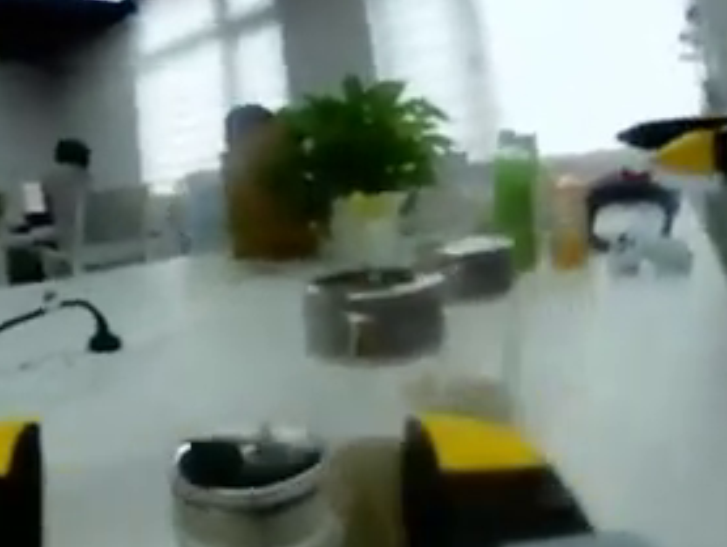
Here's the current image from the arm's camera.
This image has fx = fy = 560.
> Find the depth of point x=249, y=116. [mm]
1770 millimeters from the camera.
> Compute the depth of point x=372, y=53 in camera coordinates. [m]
Estimated at 2.843 meters.
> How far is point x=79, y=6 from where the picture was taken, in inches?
165.4 inches.
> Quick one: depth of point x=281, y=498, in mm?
It's roughly 132 millimeters from the lens.
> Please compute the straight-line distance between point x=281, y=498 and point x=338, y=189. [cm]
It comes to 93.5 centimeters.
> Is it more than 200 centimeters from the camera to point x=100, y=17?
Yep
